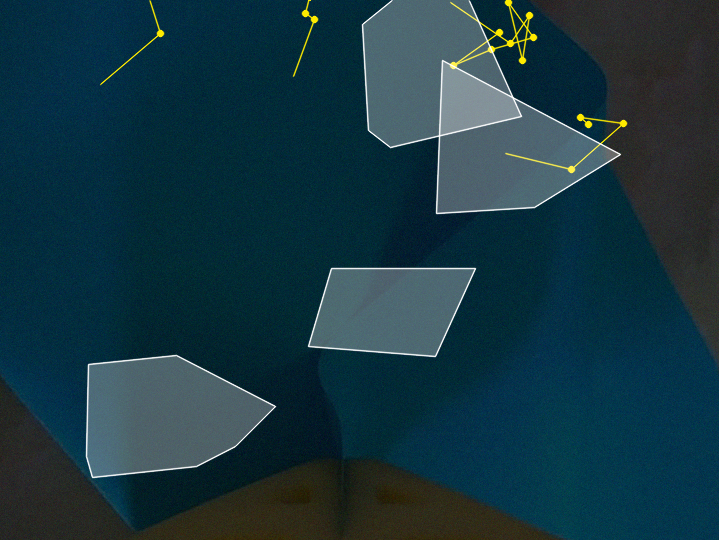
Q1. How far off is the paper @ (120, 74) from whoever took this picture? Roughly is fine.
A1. Approximately 8 cm.

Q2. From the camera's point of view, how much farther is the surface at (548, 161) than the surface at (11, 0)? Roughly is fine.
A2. I'd say 4 cm.

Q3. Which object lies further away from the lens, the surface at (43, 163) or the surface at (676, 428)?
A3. Probably the surface at (676, 428).

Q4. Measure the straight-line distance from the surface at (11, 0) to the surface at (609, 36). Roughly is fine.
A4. roughly 10 cm

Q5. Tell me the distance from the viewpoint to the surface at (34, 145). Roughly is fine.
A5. It's 8 cm away.

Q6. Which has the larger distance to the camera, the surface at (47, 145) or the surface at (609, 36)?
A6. I think the surface at (609, 36).

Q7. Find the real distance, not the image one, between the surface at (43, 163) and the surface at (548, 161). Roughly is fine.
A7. It's about 8 cm.

